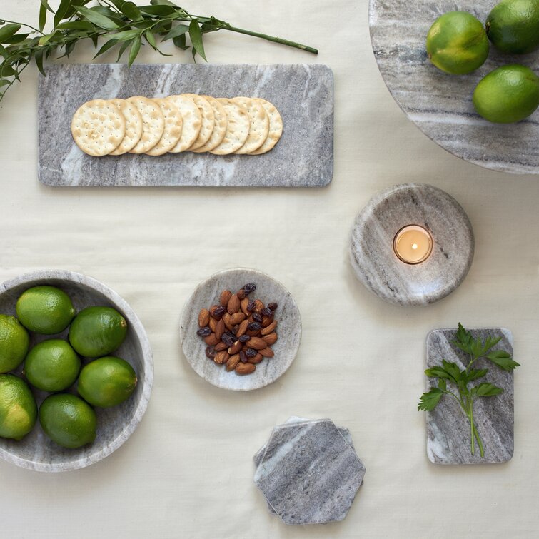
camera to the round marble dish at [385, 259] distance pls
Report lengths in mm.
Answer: Approx. 922 mm.
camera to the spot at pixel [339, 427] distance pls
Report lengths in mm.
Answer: Approx. 943 mm.
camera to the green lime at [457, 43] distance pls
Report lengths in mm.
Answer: Approx. 762 mm.
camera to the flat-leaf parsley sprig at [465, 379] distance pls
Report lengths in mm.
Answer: Approx. 931 mm.
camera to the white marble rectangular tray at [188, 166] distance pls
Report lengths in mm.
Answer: Approx. 918 mm.
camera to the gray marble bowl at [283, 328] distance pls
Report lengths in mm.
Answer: Approx. 928 mm.
